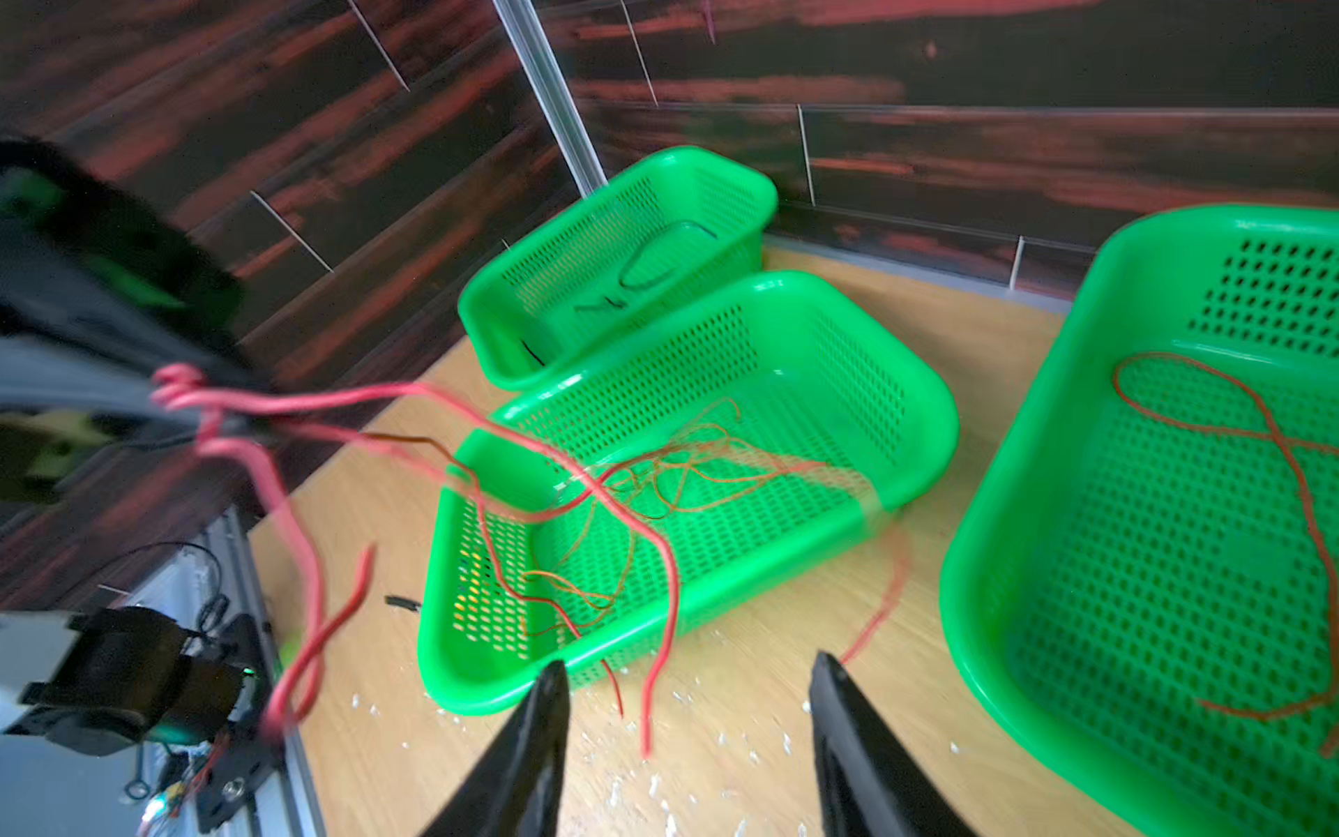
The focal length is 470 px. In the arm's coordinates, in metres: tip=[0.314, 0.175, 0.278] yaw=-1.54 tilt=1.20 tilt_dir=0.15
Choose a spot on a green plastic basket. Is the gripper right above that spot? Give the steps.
Green plastic basket: pixel (1132, 582)
Where the gripper would land: (807, 788)
Gap right in the picture ≈ 0.218 m
Gap up in the picture ≈ 0.090 m
Picture right, in the arm's axes = (cos(yaw), sin(yaw)) = (cos(-1.54), sin(-1.54)) = (0.031, -1.000)
Picture up, in the arm's axes = (-sin(yaw), cos(yaw)) = (1.000, 0.031)
Move = gap right * picture right + gap up * picture up = 0.218 * (0.031, -1.000) + 0.090 * (1.000, 0.031) = (0.097, -0.215) m
New position = tip + move = (0.314, 0.175) + (0.097, -0.215) = (0.411, -0.040) m
Distance to move = sqrt(0.097^2 + (-0.215)^2) = 0.236 m
Lined up (within 0.02 m)? 0.236 >= 0.02, so no
